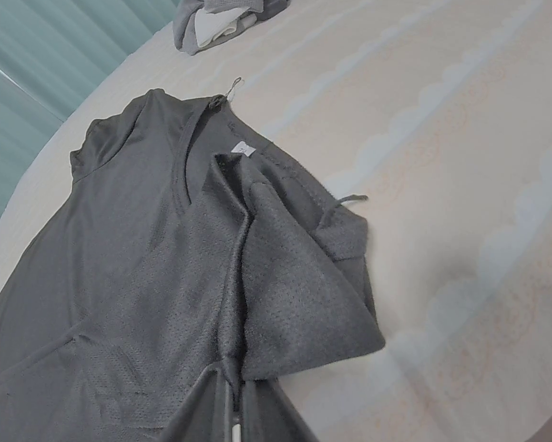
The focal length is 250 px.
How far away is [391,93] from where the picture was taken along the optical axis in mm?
145

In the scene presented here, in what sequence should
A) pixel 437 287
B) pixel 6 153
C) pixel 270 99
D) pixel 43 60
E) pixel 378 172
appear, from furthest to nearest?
pixel 6 153 → pixel 43 60 → pixel 270 99 → pixel 378 172 → pixel 437 287

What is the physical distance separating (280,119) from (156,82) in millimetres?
320

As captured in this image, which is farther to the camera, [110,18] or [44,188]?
[110,18]

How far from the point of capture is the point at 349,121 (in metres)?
0.147

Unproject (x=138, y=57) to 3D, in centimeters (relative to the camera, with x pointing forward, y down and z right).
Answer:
(68.6, -58.2, -45.3)

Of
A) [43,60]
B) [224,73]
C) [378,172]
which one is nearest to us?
[378,172]

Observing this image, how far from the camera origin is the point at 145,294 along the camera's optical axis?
0.414ft

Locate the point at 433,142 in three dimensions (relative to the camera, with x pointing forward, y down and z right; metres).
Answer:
(0.117, -0.040, 0.082)

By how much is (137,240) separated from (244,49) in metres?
0.259

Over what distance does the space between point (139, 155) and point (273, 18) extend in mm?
268

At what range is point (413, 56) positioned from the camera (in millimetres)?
153

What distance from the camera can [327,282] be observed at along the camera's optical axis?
0.089 meters

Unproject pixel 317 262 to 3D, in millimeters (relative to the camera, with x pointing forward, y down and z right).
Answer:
(95, 15, 16)

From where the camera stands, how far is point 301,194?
0.413 ft

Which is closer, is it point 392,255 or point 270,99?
point 392,255

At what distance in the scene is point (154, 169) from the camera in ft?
0.670

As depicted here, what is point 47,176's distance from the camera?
466 mm

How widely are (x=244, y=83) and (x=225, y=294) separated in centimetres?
20.7

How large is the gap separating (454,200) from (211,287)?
0.117 m

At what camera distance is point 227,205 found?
0.421 feet

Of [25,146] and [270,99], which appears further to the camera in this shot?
[25,146]

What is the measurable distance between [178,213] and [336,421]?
146 millimetres
